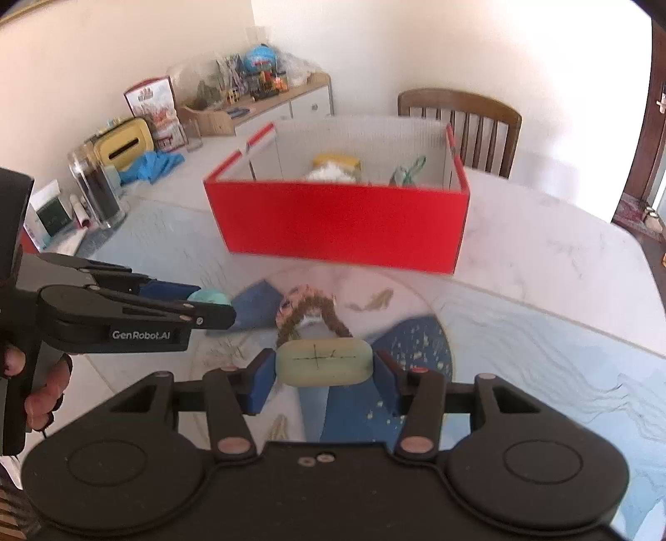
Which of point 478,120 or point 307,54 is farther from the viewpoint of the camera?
point 307,54

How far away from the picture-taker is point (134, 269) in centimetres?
39.7

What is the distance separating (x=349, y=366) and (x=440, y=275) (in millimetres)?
227

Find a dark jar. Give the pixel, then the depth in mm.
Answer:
[98, 189], 452 mm

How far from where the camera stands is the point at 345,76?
1068 mm

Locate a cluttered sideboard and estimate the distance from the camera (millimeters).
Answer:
(258, 104), 900 millimeters

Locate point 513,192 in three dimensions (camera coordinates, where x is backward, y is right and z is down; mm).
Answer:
(-437, 315, -154)

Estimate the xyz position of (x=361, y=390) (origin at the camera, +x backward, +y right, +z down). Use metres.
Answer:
(-0.249, 0.030, 0.090)

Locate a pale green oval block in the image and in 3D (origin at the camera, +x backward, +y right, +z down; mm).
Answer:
(324, 361), at (-140, -1, 36)

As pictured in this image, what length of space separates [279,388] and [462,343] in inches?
6.76

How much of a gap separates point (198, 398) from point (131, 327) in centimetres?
6.6

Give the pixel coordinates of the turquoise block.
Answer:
[208, 296]

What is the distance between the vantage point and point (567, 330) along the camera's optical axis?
25.4 cm

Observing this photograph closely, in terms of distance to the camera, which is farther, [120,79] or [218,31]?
[218,31]

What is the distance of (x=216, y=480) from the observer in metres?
0.045

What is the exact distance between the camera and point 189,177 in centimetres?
59.4

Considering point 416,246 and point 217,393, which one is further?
point 416,246

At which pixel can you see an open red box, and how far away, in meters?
(341, 233), 0.321 meters

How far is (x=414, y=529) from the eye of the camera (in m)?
0.035

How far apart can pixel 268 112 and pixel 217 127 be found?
7.35 inches

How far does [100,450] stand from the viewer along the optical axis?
0.044 metres

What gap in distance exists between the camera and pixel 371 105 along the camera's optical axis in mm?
1119
